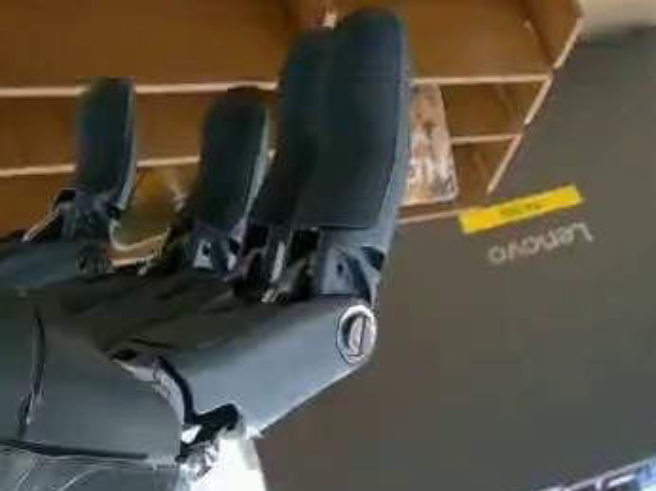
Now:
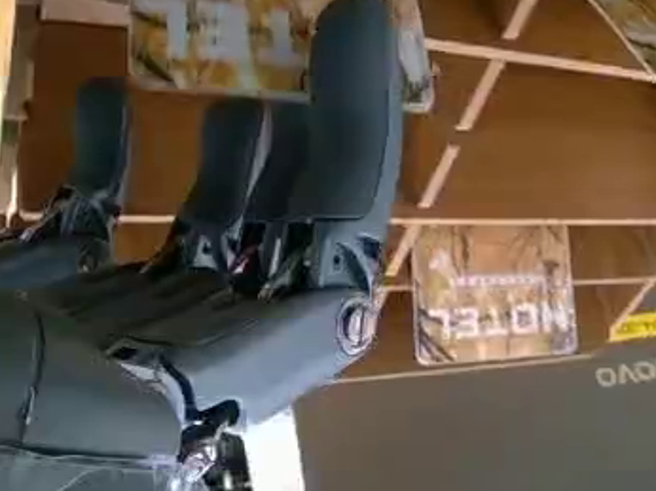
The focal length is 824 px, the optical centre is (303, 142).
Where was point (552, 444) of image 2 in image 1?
[455, 318]
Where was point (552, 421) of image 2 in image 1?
[453, 299]
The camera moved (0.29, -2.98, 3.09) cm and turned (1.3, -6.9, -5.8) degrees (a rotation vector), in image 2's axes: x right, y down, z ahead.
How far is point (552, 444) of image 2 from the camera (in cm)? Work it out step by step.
In image 1: (455, 318)
Lens distortion: small
Corrected for the turn = (455, 318) rotated by (-1.3, 6.9, 5.8) degrees = (541, 363)
Shift in y = 363 - 444 = -81 px
Pixels from centre = 363 - 142 = 221 px
Depth = (focal length · move down - pixels from centre · move ahead) / shift = (824 · (-2.98) - 221 · 3.09) / (-81) = (-2455.52 - 682.89) / (-81) = -3138.41 / (-81) = 38.7 cm
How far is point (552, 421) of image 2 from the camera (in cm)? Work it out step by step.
In image 1: (453, 299)
Lens distortion: small
Corrected for the turn = (453, 299) rotated by (-1.3, 6.9, 5.8) degrees = (541, 343)
Shift in y = 343 - 421 = -78 px
Pixels from centre = 343 - 142 = 201 px
Depth = (focal length · move down - pixels from centre · move ahead) / shift = (824 · (-2.98) - 201 · 3.09) / (-78) = (-2455.52 - 621.09) / (-78) = -3076.61 / (-78) = 39.4 cm
